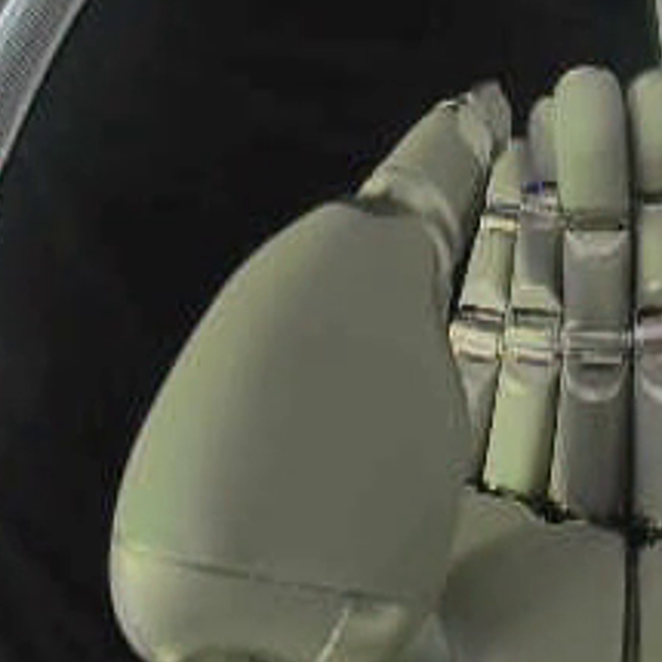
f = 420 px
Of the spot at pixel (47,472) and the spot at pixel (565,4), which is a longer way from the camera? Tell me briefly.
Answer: Looks like the spot at pixel (47,472).
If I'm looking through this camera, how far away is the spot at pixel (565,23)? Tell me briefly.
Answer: Somewhere near 22.3 in.
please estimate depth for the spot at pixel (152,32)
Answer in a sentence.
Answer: I'd estimate 37.1 in.
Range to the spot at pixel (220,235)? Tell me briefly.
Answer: About 29.3 in from the camera.
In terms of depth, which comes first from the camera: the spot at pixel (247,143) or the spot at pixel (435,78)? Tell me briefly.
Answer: the spot at pixel (435,78)
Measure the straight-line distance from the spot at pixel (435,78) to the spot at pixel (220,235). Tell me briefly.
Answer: Best guess: 17.6 in.
